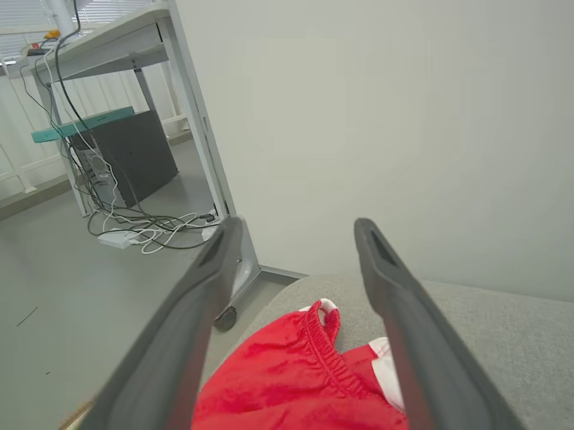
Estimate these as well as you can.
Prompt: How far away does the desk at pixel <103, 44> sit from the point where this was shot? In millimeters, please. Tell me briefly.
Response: Seen from the camera, the desk at pixel <103, 44> lies at a depth of 917 mm.

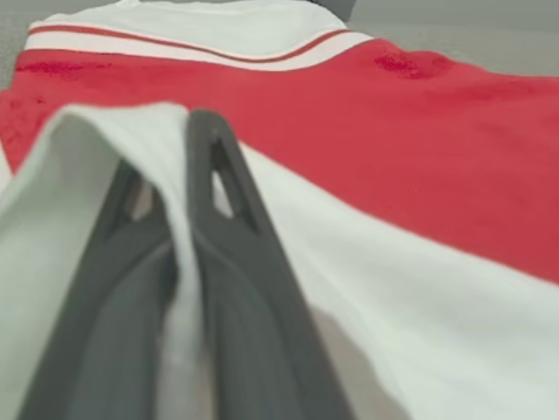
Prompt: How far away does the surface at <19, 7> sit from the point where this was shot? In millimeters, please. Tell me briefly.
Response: Seen from the camera, the surface at <19, 7> lies at a depth of 551 mm.

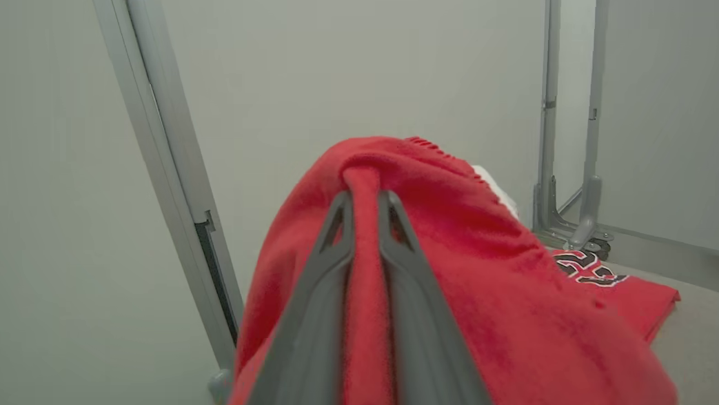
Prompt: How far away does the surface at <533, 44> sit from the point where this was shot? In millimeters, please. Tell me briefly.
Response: Seen from the camera, the surface at <533, 44> lies at a depth of 857 mm.

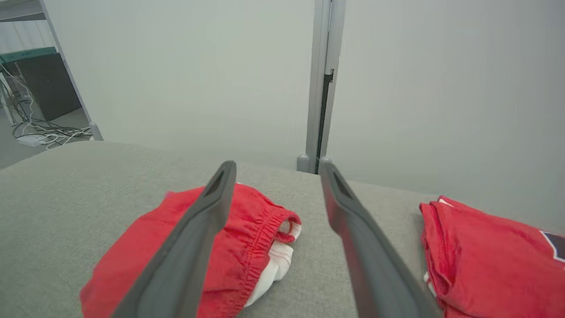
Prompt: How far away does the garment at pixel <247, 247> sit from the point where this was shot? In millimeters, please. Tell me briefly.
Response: Seen from the camera, the garment at pixel <247, 247> lies at a depth of 183 mm.

